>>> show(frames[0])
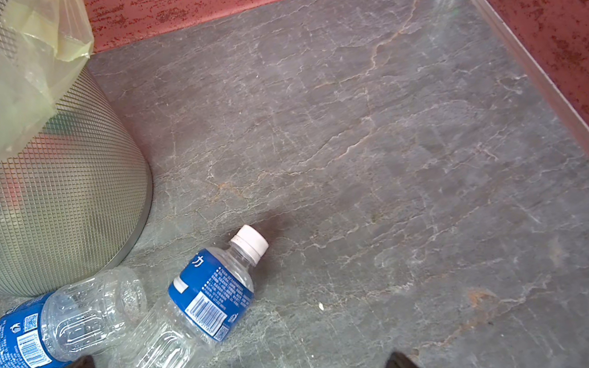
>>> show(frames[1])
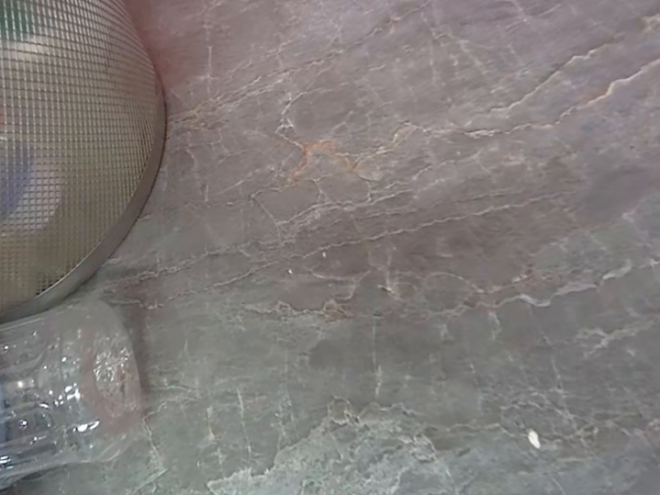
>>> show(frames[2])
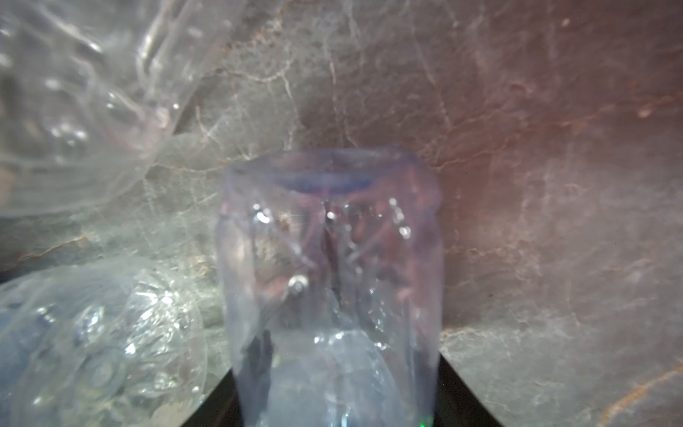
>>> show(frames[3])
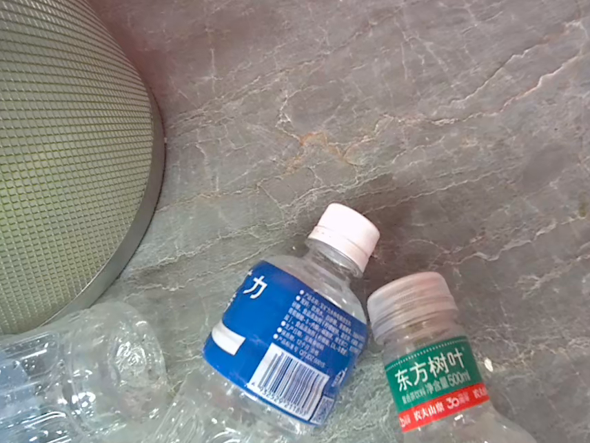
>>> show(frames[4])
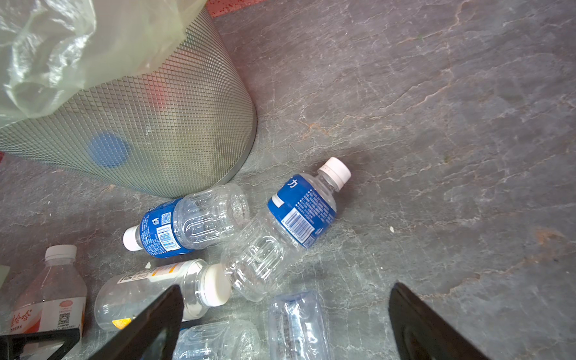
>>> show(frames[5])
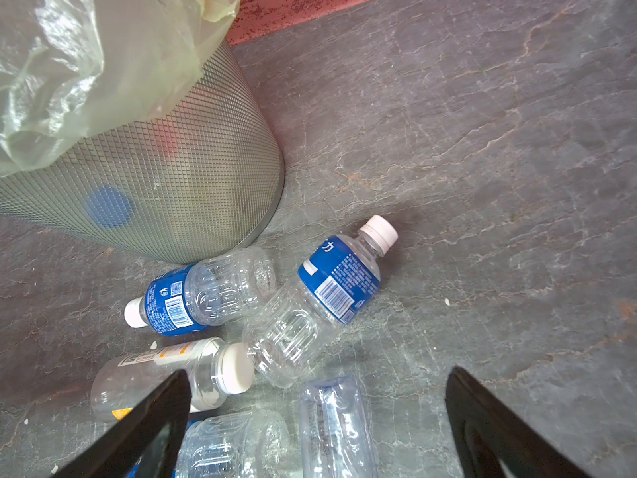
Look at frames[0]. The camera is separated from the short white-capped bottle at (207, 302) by 0.22 meters.
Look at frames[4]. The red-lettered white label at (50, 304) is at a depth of 0.30 meters.
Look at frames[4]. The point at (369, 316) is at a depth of 0.23 meters.
